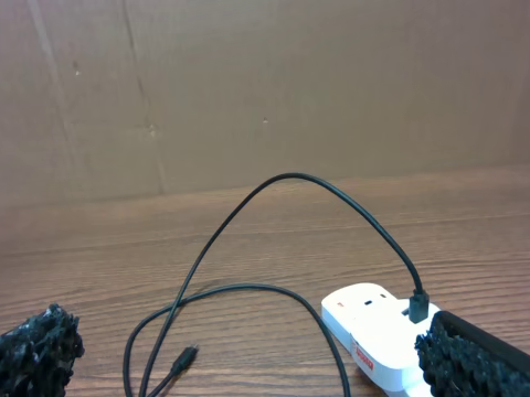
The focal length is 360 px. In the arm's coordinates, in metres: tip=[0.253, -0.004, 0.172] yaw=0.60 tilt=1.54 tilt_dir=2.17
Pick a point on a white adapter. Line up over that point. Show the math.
White adapter: at (364, 314)
Spot straight below the gripper: below the image
Offset right in the image ≈ 0.073 m
Offset up in the image ≈ 0.145 m
Image right, in the arm's axes = (cos(yaw), sin(yaw)) = (cos(0.60), sin(0.60)) = (0.825, 0.565)
Image up, in the arm's axes = (-sin(yaw), cos(yaw)) = (-0.565, 0.825)
Move = offset right × image right + offset up × image up = 0.073 × (0.825, 0.565) + 0.145 × (-0.565, 0.825) = (-0.022, 0.161) m
Target = tip + move = (0.253, -0.004) + (-0.022, 0.161) = (0.231, 0.157) m
Length of the move = √((-0.022)² + 0.161²) = 0.162 m
Lined up to begin with (within 0.02 m)? 0.162 ≥ 0.02, so no
